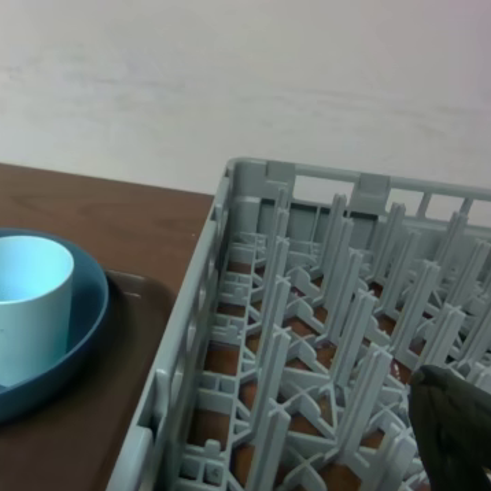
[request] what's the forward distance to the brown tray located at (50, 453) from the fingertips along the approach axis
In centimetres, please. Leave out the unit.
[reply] 11.9
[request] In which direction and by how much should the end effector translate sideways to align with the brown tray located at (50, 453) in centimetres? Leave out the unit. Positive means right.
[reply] -8.0
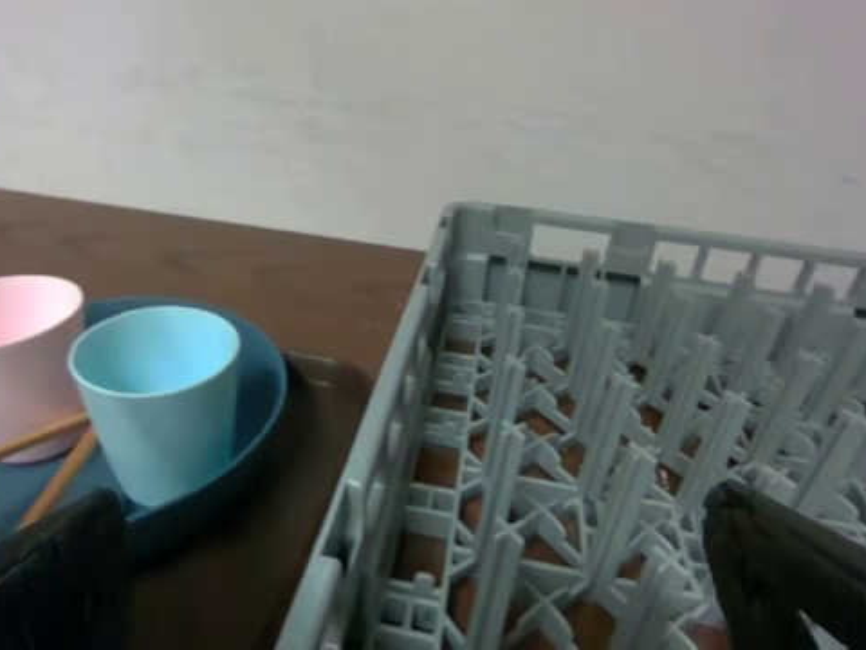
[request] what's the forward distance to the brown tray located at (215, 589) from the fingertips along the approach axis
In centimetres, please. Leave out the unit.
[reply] 12.0
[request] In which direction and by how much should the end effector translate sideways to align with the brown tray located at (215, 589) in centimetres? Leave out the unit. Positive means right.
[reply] -8.7
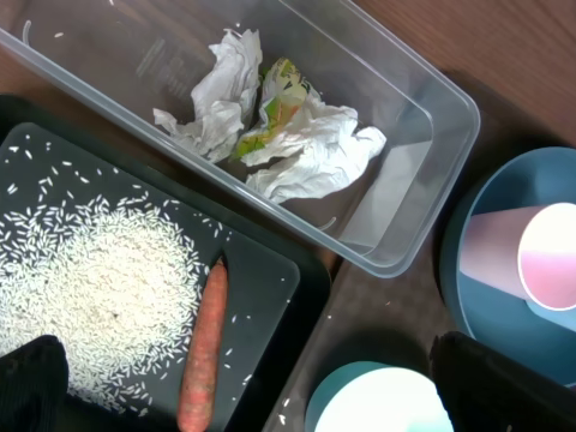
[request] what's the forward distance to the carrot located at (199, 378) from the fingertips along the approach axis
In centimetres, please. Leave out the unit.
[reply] 13.3
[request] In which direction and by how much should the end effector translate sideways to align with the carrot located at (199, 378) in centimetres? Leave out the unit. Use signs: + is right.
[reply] -3.3
